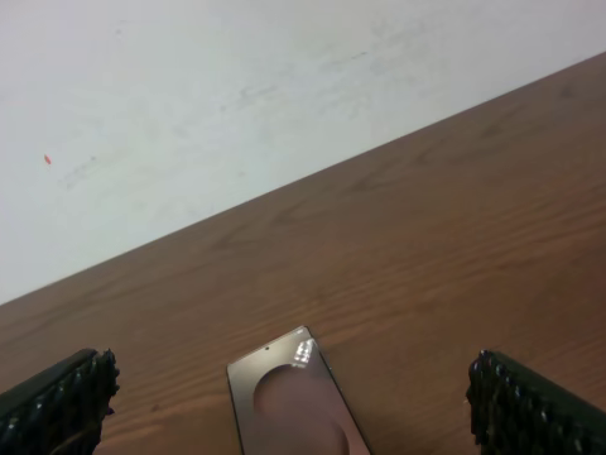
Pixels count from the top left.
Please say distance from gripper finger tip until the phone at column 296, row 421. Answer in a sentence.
The phone at column 296, row 421 lies roughly 21.0 cm from the fingertips.
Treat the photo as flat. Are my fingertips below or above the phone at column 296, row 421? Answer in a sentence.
In the photo, the fingertips are above the phone at column 296, row 421.
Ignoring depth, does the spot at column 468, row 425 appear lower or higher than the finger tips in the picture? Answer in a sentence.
The spot at column 468, row 425 is lower in the picture.
